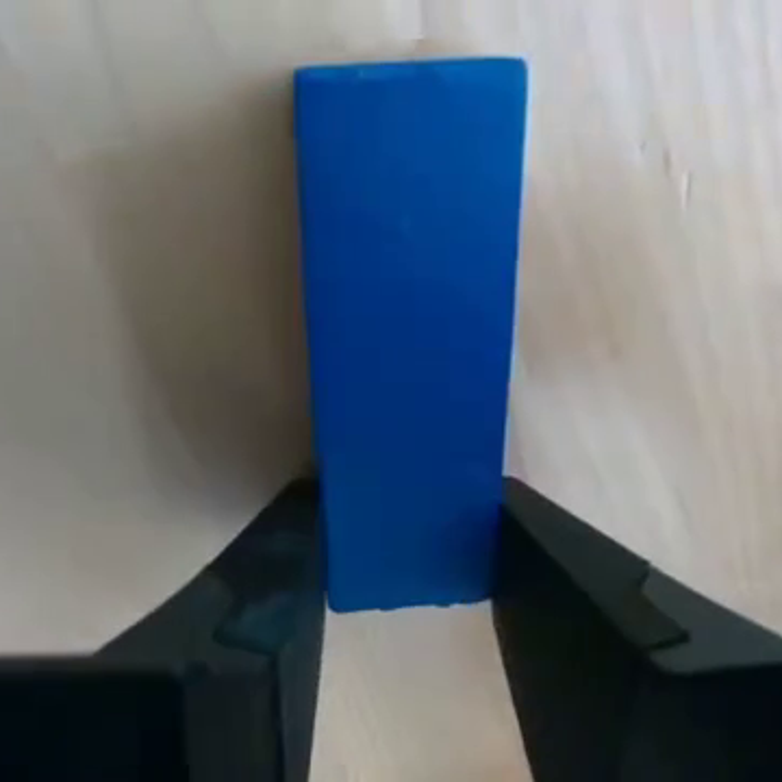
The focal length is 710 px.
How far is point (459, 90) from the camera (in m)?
0.070
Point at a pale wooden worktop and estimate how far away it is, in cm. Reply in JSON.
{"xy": [735, 259], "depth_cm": 8.8}
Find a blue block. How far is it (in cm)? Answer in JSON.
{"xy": [407, 326], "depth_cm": 7.8}
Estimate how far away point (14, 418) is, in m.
0.087
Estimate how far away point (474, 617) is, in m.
0.109
